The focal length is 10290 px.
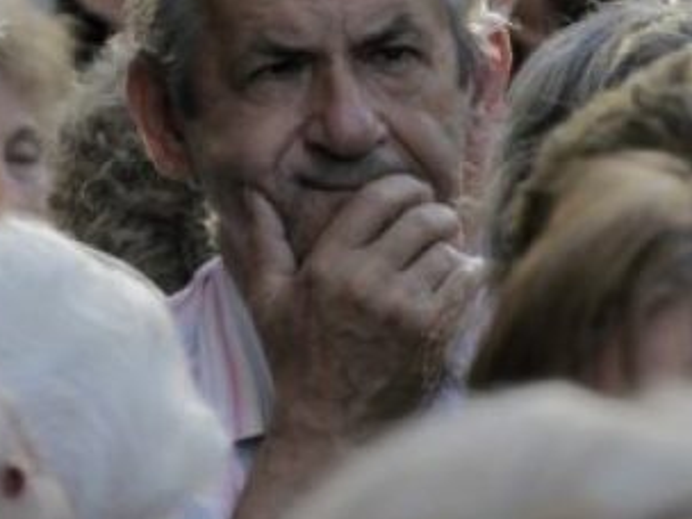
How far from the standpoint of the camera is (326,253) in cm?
1160

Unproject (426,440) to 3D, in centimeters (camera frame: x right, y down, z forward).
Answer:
(5, 11, 613)

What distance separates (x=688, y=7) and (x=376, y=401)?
0.60 m

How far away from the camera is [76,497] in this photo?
355 inches

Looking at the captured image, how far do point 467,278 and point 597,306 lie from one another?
11.2 feet

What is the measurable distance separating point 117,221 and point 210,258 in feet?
0.98

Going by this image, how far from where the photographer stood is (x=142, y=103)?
41.8 feet

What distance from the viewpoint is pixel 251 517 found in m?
11.0

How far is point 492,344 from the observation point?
27.0 feet

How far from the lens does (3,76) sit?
13.8 metres

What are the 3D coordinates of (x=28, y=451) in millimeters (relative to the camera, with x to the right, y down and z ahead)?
(-246, 149, 7983)

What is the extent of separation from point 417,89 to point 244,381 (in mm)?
607

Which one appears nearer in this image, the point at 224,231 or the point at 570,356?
the point at 570,356

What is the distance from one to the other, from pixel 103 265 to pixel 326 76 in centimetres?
311

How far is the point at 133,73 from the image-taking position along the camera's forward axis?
41.7ft

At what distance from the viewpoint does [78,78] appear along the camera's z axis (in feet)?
48.5

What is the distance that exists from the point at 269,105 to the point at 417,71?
0.19m

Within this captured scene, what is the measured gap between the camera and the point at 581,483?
592 centimetres

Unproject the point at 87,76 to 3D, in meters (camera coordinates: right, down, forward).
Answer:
(-0.35, -0.25, 14.13)

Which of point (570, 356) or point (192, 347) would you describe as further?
point (192, 347)
